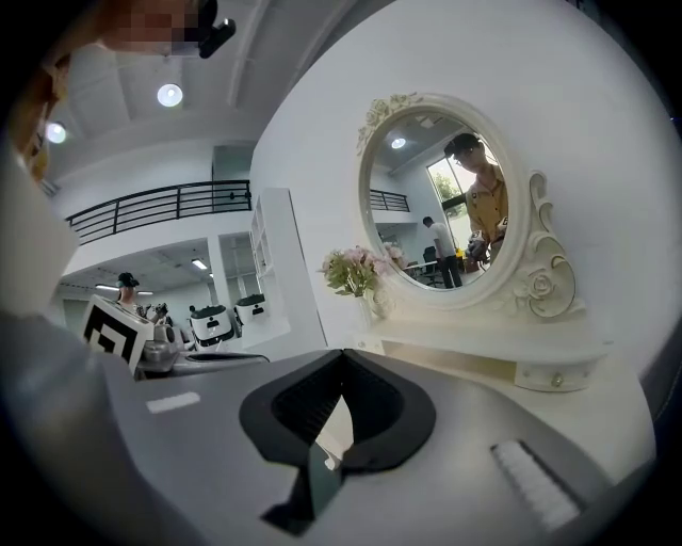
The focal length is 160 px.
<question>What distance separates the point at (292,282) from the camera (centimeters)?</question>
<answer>About 115.3cm</answer>
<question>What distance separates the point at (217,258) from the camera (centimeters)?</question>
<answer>About 242.8cm</answer>
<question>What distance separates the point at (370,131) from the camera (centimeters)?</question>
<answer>About 44.5cm</answer>
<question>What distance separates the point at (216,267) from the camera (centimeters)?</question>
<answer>About 240.0cm</answer>
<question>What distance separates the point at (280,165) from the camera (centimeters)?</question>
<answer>About 128.6cm</answer>
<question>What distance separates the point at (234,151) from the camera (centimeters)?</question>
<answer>About 297.4cm</answer>
